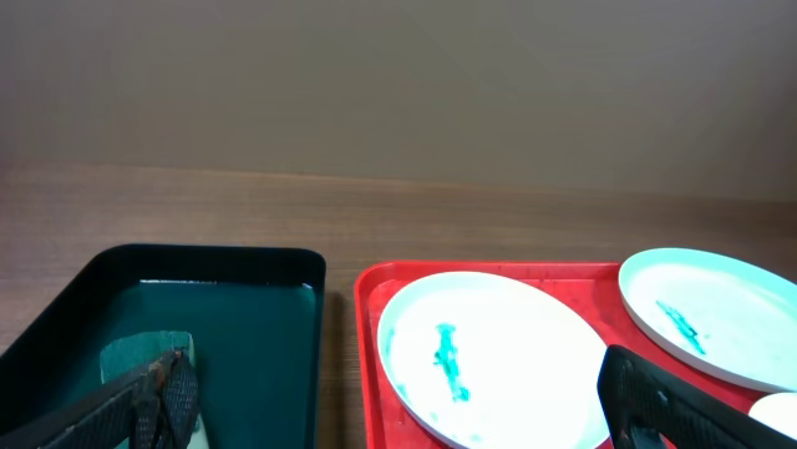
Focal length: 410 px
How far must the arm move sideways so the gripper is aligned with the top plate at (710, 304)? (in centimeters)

right: 31.5

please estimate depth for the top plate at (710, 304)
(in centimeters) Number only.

40.5

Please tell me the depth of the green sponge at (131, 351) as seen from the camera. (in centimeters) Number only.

25.6

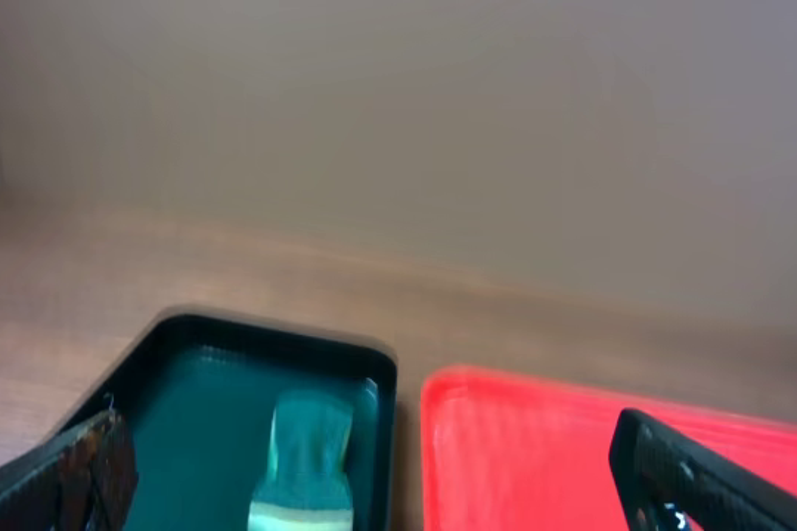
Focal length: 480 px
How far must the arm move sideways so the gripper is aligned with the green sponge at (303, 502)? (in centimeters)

left: 3.8

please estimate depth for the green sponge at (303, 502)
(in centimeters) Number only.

25.6

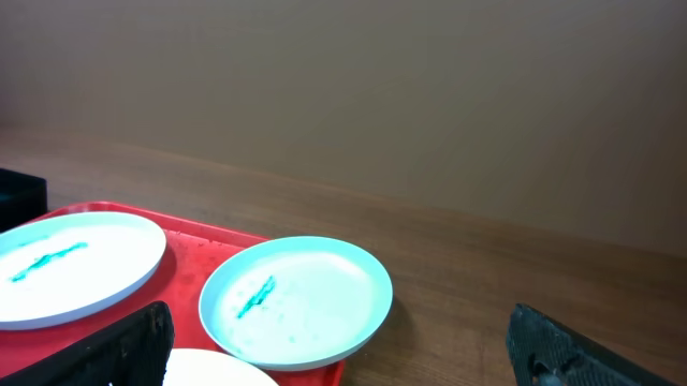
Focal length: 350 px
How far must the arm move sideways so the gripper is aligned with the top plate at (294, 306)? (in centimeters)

left: 4.6

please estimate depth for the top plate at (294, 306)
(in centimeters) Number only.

34.1

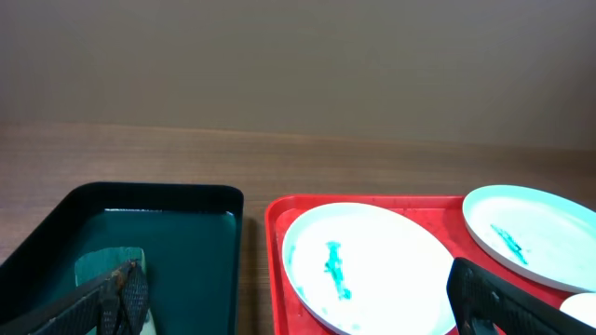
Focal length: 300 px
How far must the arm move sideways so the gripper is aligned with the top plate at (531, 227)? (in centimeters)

right: 31.4

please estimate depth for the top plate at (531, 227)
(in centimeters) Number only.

40.4

